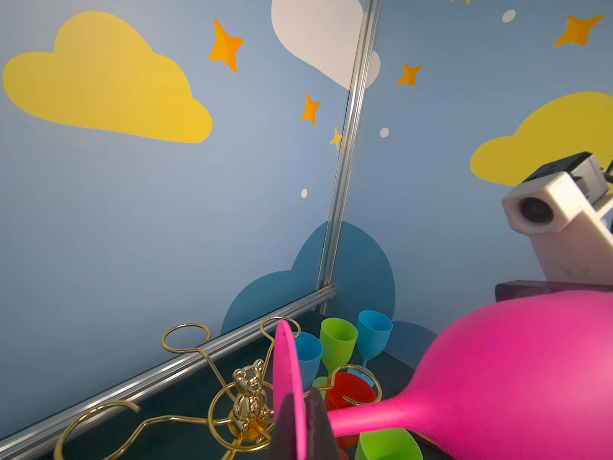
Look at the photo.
Camera distance of point column 274, row 151, in inches? 24.3 inches
Where along the depth axis is point column 435, row 163, counting from the camera, in inches? 27.4 inches
Point column 71, row 223: less than 30 inches from camera? yes
Which one is closer up, point column 100, row 99 or point column 190, row 315? point column 100, row 99
Estimate how far from the lens point column 317, row 254 is. (in inches) 35.1 inches
Could you tell me how far apart point column 71, row 223 and point column 274, row 151 really are, in inches? 15.6 inches
From where this photo was taken, how far away is point column 56, row 310, in inches? 14.4 inches
